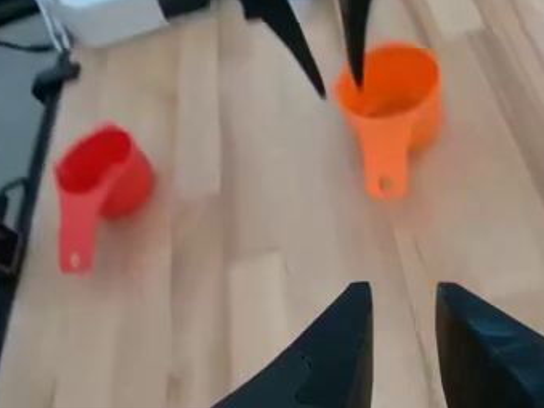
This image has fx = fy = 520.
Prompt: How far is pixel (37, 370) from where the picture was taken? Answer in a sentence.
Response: The camera sees pixel (37, 370) at a depth of 44.0 cm.

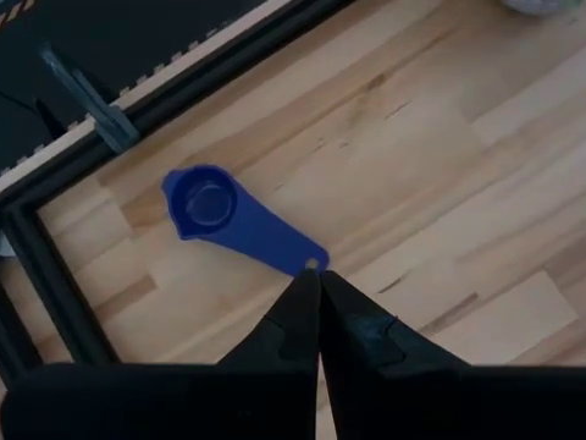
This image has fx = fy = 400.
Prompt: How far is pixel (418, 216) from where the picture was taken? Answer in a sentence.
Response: The camera sees pixel (418, 216) at a depth of 30.0 cm.

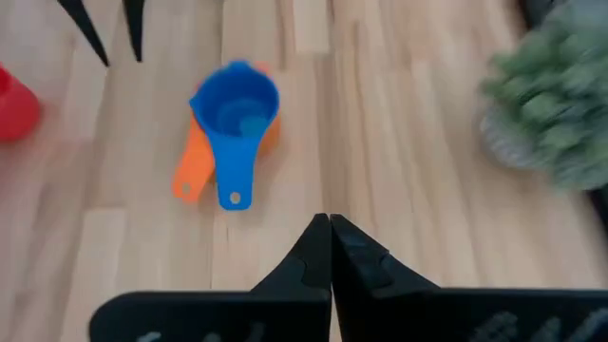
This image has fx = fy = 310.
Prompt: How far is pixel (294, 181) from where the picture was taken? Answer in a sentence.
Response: The camera sees pixel (294, 181) at a depth of 32.4 cm.

